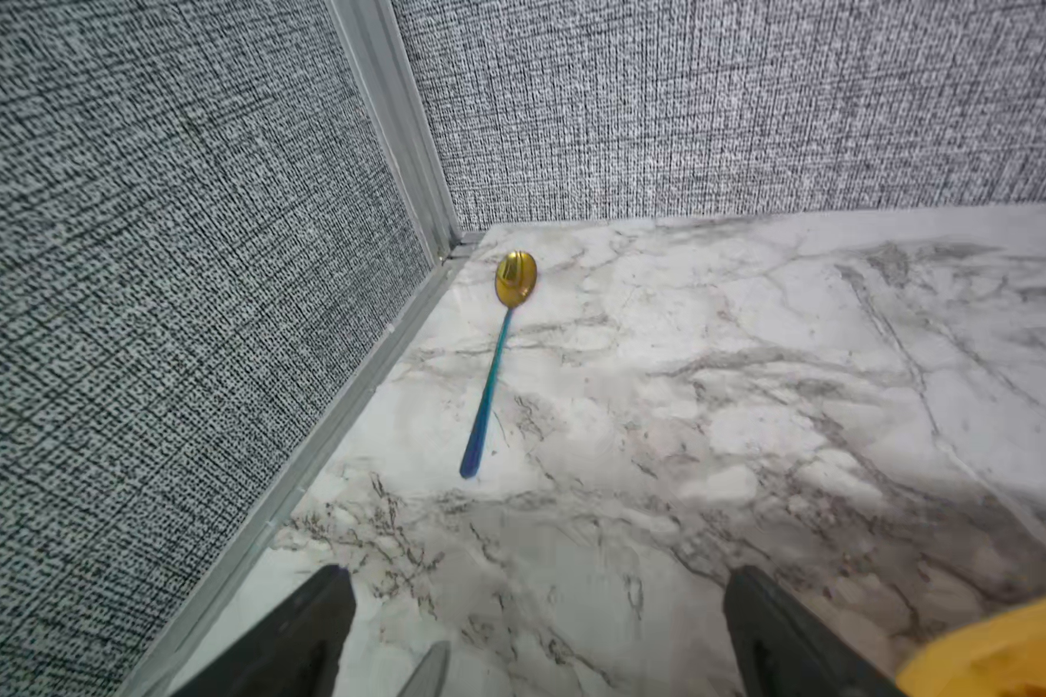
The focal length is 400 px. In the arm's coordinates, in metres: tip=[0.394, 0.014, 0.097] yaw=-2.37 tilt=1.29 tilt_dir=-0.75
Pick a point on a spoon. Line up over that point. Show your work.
Spoon: at (490, 379)
Spot straight below the gripper: (566, 670)
Error right in the picture ≈ -0.040 m
Error up in the picture ≈ 0.151 m
Picture right, in the arm's axes = (cos(yaw), sin(yaw)) = (cos(-2.37), sin(-2.37)) = (-0.717, -0.697)
Picture up, in the arm's axes = (-sin(yaw), cos(yaw)) = (0.697, -0.717)
Move = error right × picture right + error up × picture up = -0.040 × (-0.717, -0.697) + 0.151 × (0.697, -0.717) = (0.134, -0.080) m
Goal = tip + move = (0.394, 0.014) + (0.134, -0.080) = (0.528, -0.066) m
Distance to move = √(0.134² + (-0.080)²) = 0.156 m
Lined up to begin with (within 0.02 m)? 0.156 ≥ 0.02, so no
